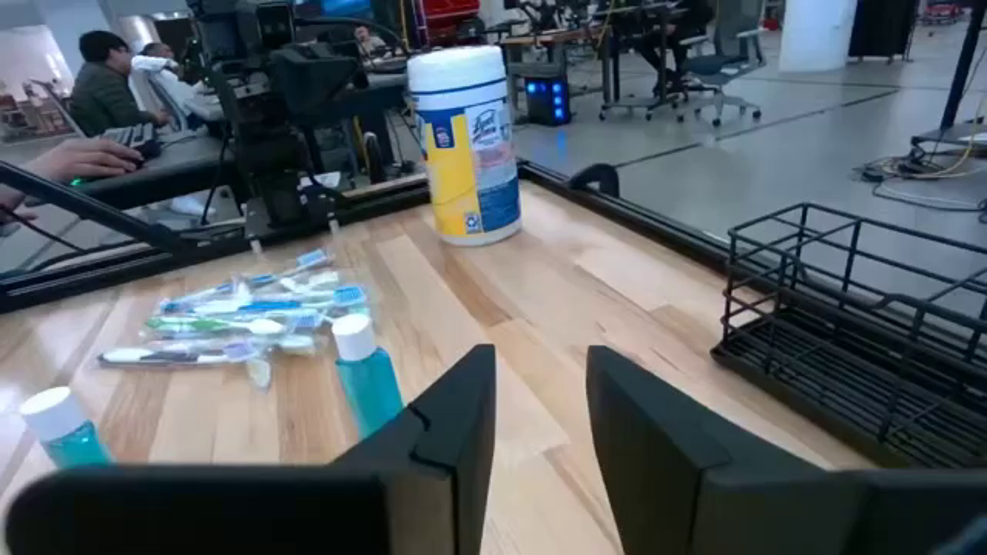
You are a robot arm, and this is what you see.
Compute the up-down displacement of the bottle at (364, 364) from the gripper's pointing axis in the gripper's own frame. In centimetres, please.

9.9 down

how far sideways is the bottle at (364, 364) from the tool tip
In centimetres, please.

8.8 to the left

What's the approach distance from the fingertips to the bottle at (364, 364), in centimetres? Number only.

16.9

